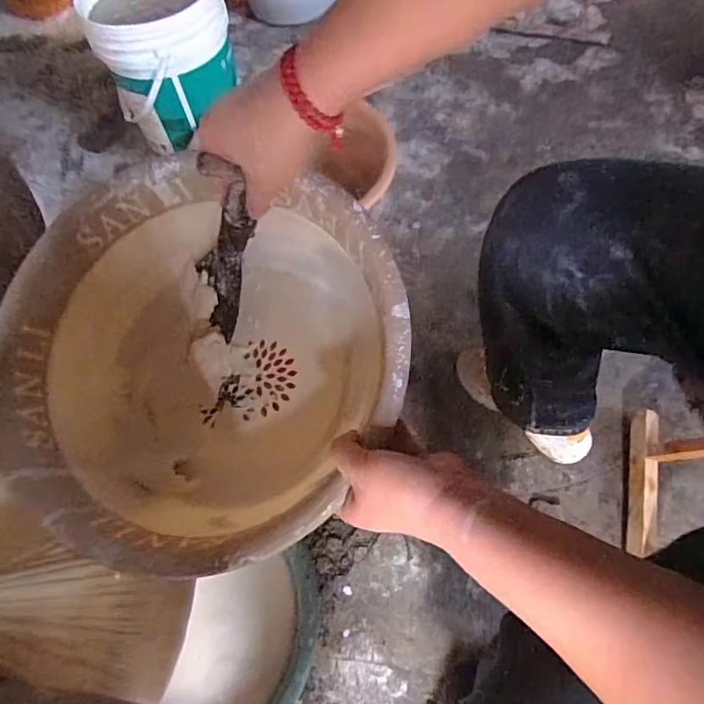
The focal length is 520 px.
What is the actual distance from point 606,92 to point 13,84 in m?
1.696

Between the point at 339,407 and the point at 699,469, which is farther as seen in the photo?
the point at 699,469

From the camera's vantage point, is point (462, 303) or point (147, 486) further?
point (462, 303)

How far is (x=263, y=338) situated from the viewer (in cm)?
57.8

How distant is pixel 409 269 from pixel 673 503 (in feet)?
2.147

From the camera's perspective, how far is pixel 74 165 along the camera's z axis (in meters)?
1.444

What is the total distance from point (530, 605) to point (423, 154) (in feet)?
4.120

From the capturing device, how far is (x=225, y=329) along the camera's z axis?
556mm

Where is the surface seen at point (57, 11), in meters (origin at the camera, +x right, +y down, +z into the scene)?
(-0.997, -1.147, 1.907)

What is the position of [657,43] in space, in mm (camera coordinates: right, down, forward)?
(776, -777, 1365)

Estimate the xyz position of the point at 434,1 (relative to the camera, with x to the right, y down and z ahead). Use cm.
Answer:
(5.1, -21.3, 33.7)

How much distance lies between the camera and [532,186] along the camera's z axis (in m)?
0.541

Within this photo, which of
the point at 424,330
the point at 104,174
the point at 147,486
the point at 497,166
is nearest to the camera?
the point at 147,486

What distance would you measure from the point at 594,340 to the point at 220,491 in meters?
0.434

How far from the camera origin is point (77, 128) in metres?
1.459

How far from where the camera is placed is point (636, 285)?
1.650ft

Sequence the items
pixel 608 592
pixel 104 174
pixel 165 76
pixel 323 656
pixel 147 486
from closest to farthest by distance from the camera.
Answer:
pixel 608 592 < pixel 147 486 < pixel 323 656 < pixel 165 76 < pixel 104 174

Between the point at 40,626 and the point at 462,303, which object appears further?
the point at 462,303

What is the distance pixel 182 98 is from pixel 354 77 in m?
0.984

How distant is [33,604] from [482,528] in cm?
32.5

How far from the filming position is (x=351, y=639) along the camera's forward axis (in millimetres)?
821

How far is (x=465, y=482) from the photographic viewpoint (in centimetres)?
36.3

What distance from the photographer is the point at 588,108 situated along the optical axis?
1.378 meters
